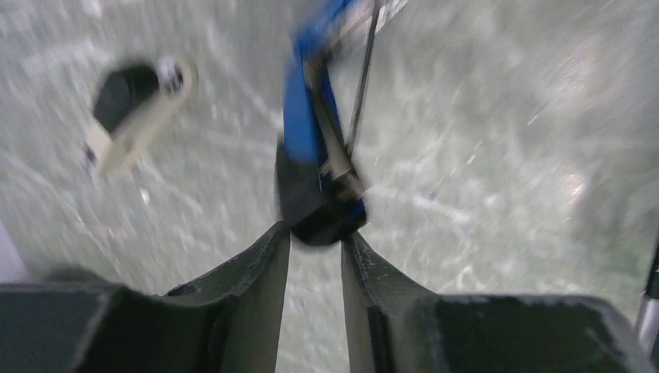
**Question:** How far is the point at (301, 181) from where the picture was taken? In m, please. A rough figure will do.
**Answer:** 0.14 m

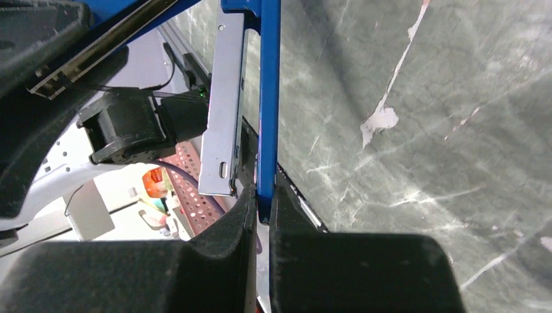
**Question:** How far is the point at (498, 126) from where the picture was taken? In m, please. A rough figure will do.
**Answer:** 0.10 m

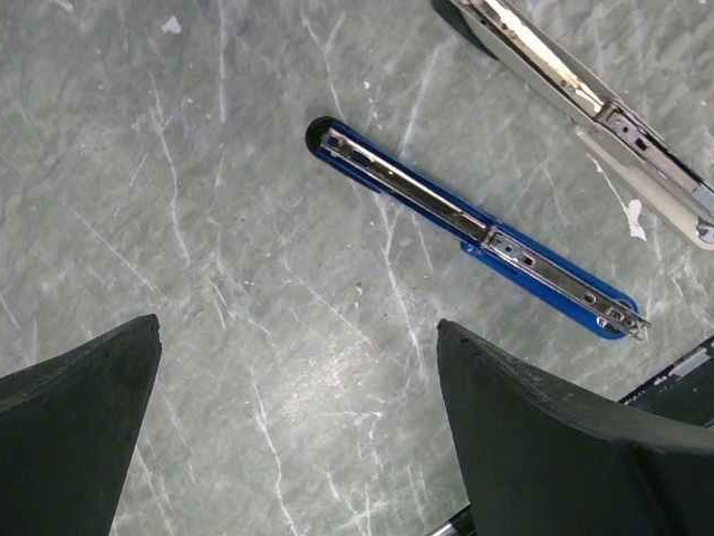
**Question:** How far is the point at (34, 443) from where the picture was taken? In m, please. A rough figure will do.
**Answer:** 0.08 m

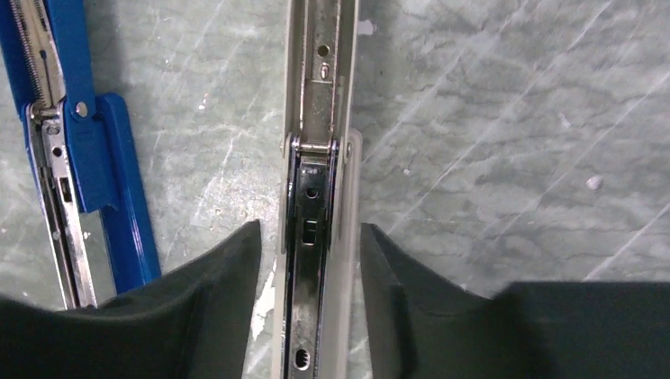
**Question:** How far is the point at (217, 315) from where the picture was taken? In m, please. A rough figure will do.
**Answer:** 0.09 m

